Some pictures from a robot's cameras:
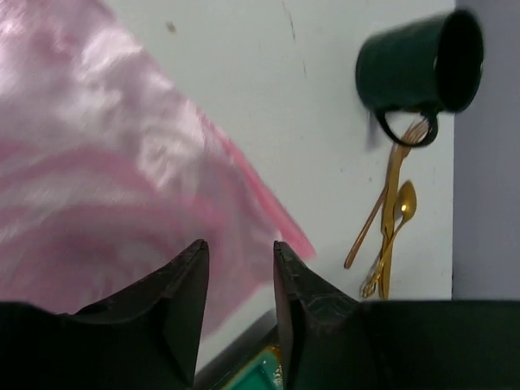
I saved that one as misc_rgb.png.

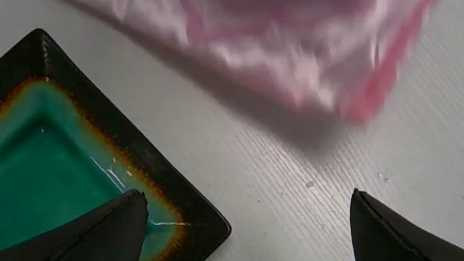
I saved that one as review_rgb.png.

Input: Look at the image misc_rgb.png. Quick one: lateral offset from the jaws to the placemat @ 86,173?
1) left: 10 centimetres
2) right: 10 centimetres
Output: 1
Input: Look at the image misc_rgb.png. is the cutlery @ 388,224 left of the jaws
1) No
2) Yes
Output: 1
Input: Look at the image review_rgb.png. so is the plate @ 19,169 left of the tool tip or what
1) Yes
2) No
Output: 1
